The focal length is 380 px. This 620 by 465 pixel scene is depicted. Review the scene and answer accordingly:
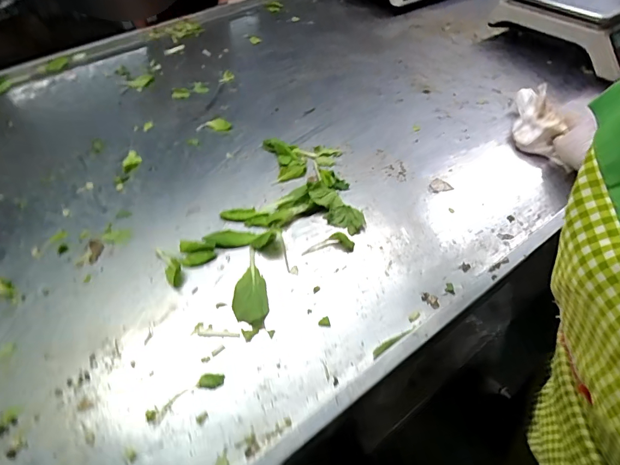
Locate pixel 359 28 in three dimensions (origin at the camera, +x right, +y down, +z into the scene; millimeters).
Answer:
(133, -552, 1019)

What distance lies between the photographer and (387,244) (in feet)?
1.747

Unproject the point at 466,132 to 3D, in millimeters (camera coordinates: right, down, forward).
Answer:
(286, -181, 687)

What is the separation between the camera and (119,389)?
16.42 inches

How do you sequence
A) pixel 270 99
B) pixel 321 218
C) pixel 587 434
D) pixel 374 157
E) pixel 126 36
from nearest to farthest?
pixel 587 434 < pixel 321 218 < pixel 374 157 < pixel 270 99 < pixel 126 36

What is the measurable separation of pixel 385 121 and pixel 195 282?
461mm

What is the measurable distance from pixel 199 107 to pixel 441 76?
52.5 centimetres

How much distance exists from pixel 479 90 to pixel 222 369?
28.77 inches

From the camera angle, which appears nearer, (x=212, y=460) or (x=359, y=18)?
(x=212, y=460)

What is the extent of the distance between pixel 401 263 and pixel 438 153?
0.816ft

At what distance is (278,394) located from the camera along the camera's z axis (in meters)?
0.409

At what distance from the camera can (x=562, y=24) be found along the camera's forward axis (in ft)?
2.606

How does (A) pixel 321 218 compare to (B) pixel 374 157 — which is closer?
(A) pixel 321 218

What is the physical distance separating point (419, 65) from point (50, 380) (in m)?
0.873

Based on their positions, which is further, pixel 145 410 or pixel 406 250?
pixel 406 250

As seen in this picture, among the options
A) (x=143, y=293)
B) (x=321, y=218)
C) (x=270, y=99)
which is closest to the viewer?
(x=143, y=293)

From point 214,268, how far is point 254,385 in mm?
177

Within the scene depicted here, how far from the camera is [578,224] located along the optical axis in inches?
8.68

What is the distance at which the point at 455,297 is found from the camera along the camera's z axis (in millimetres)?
465

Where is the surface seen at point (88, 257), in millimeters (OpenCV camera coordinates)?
(-318, 36, 543)

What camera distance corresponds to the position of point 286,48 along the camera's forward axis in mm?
936

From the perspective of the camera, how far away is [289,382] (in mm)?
416

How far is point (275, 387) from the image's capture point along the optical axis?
41.4 centimetres
